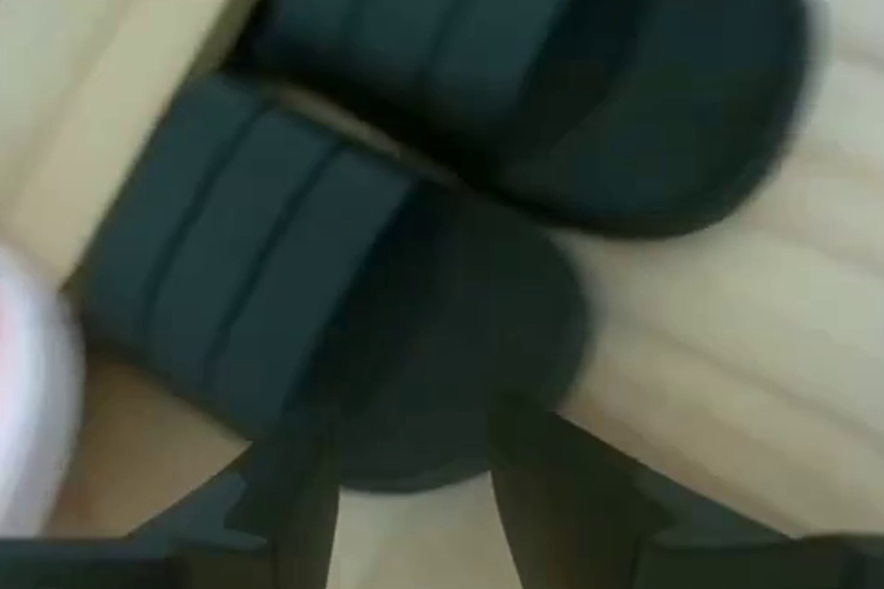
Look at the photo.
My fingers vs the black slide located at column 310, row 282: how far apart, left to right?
For the black slide located at column 310, row 282: 2.5 cm to the left.
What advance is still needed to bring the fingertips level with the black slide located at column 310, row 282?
About 5.3 cm along the axis.
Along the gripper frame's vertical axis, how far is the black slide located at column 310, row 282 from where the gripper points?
The black slide located at column 310, row 282 is 0.7 cm up.
